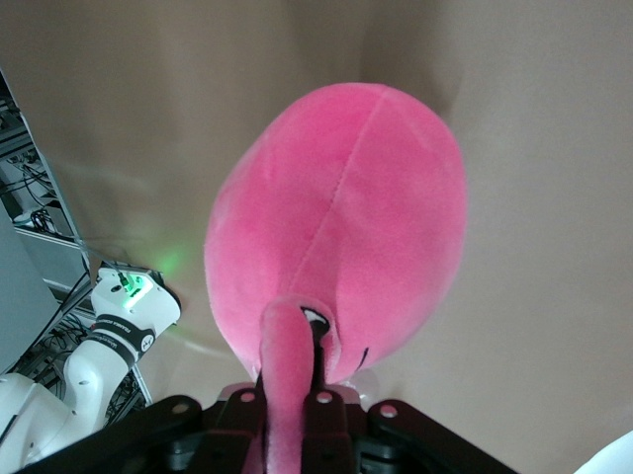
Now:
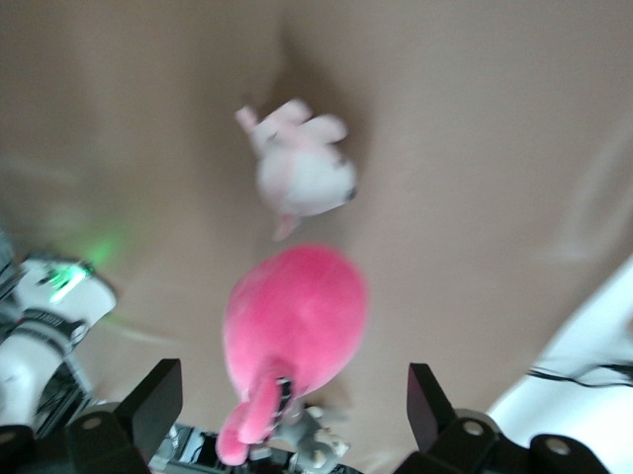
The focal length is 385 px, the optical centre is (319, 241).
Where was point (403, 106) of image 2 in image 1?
[507, 102]
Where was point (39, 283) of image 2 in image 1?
[112, 291]
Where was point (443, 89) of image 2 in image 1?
[558, 81]
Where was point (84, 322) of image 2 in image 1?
[151, 331]
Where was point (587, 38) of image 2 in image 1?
out of view
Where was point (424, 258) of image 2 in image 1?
[519, 277]
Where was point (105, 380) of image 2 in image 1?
[165, 391]
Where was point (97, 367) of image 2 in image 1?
[158, 378]
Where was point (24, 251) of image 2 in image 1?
[100, 259]
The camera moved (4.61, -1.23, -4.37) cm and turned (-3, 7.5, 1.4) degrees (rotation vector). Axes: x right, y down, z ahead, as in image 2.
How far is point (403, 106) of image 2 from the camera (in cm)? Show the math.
In image 1: (507, 102)
Lens distortion: small
Corrected for the turn = (507, 102) rotated by (3, -7.5, -1.4) degrees = (448, 83)
Disparity in x = 448 − 403 = 45 px
Pixels from centre = 448 − 319 = 129 px
Depth = (focal length × move right − pixels from centre × move ahead) / disparity = (385 × 4.61 − 129 × (-4.37)) / 45 = (1774.85 − (-563.73)) / 45 = 2338.58 / 45 = 52.0 cm
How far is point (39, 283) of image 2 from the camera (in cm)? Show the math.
In image 1: (112, 291)
Lens distortion: small
Corrected for the turn = (112, 291) rotated by (3, -7.5, -1.4) degrees = (44, 280)
Disparity in x = 44 − 39 = 5 px, too small to triangulate
Depth ≈ 82.6 cm
